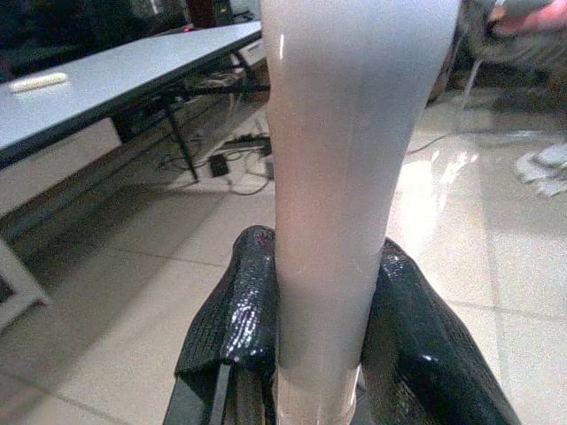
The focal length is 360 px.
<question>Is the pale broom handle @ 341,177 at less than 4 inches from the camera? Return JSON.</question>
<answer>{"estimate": true}</answer>
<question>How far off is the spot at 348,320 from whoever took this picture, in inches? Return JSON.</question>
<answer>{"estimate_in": 2.8}</answer>
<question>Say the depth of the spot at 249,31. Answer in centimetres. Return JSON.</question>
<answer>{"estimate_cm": 99.0}</answer>
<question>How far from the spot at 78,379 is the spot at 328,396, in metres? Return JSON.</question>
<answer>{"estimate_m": 1.019}</answer>
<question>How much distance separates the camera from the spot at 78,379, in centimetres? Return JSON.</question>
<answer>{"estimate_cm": 88.4}</answer>
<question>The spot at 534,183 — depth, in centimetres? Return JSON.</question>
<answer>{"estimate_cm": 119.5}</answer>
